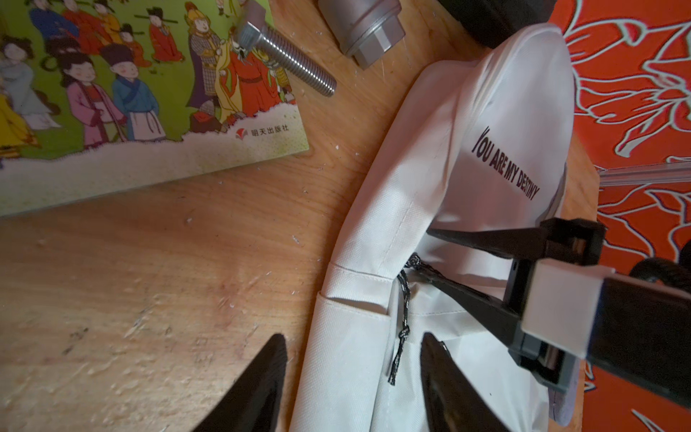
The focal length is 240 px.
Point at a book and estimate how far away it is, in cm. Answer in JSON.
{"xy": [138, 101], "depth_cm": 11.5}
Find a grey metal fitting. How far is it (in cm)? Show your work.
Pixel: (365, 26)
Edges: (334, 34), (405, 34)
Span in pixels = 405 − 334 = 71 px
Physical span ≈ 4.8 cm
Depth = focal length × physical span ÷ span in pixels = 240 × 4.8 ÷ 71 = 16.2 cm
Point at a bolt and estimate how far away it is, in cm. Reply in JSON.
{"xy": [255, 33], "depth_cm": 13.1}
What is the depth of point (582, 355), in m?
0.10
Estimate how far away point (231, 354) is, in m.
0.14
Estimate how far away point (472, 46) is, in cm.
28.9
